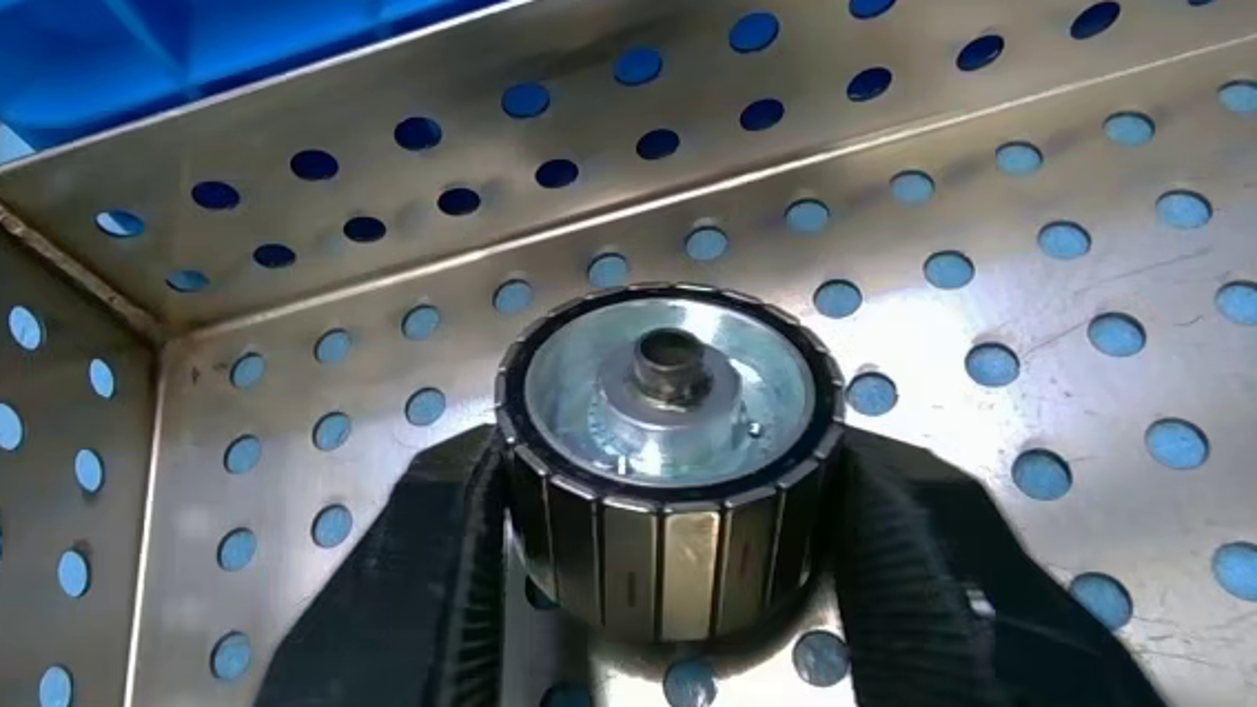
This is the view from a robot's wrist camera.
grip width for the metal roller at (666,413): 3.1 cm.
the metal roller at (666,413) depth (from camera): 8.7 cm.
